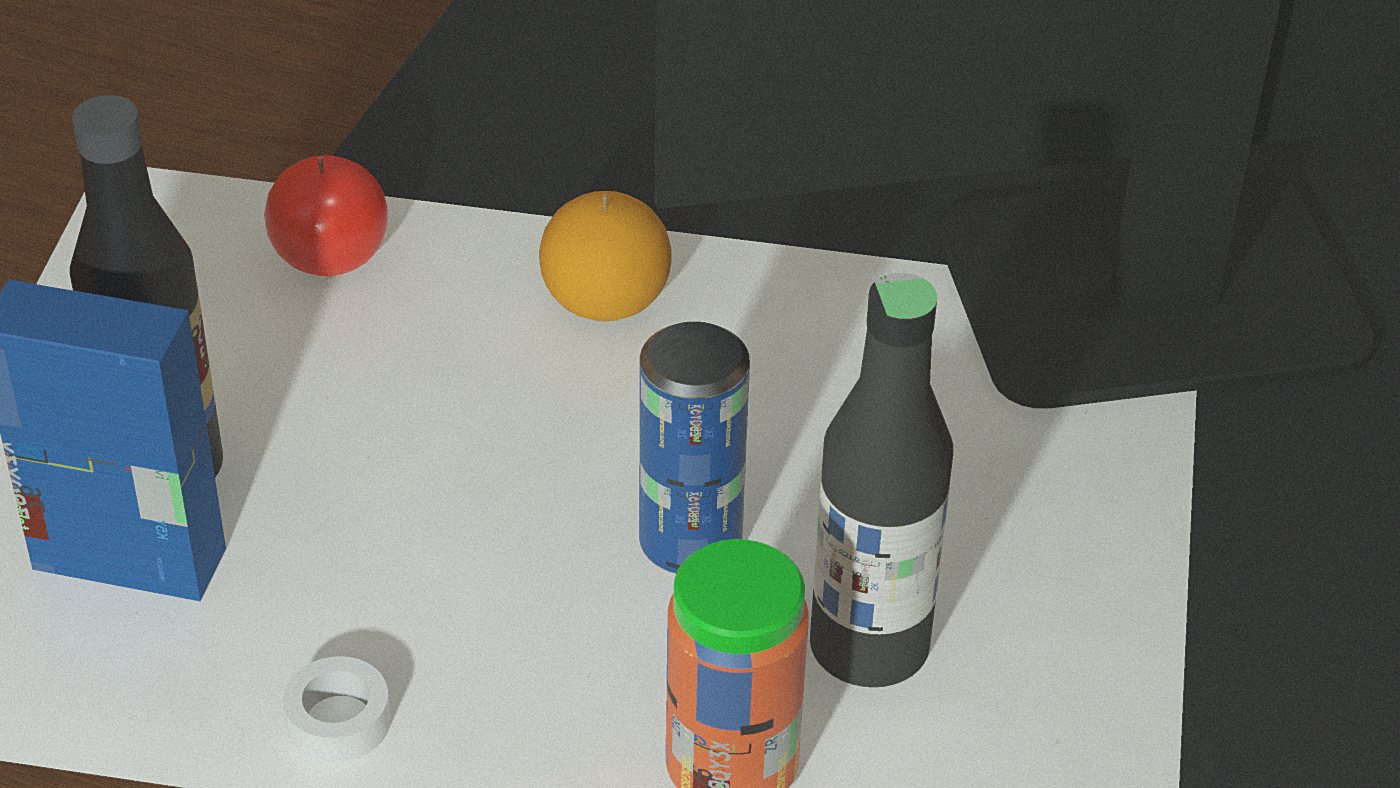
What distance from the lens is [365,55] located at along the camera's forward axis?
104.64 inches

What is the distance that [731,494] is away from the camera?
1.303 meters

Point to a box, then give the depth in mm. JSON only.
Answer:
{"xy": [108, 440], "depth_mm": 1250}

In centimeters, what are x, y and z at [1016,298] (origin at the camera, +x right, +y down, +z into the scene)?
(17.8, -5.4, 147.9)

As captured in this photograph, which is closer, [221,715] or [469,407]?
[221,715]

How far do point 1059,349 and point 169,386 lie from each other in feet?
1.639

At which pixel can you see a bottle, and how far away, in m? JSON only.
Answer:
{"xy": [883, 499], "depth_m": 1.195}

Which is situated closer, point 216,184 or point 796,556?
point 796,556

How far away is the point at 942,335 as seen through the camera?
1.471 m

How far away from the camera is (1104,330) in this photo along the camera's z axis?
57.54 inches

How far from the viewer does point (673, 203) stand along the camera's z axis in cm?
138.3

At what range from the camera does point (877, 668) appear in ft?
4.192

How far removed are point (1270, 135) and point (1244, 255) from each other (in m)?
0.100

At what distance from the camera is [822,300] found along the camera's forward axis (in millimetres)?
1490

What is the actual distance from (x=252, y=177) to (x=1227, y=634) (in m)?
1.423

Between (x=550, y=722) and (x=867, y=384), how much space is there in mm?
239

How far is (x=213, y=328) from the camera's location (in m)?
1.464

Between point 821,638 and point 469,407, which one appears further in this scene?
point 469,407

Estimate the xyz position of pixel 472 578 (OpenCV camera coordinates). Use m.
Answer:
(-0.115, 0.094, 1.334)
